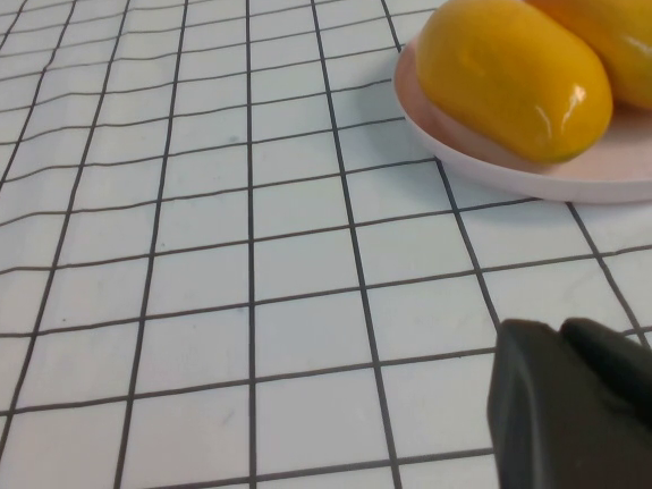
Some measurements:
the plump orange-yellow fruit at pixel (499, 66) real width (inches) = 2
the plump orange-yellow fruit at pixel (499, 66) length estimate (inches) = 4
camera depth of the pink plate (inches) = 12
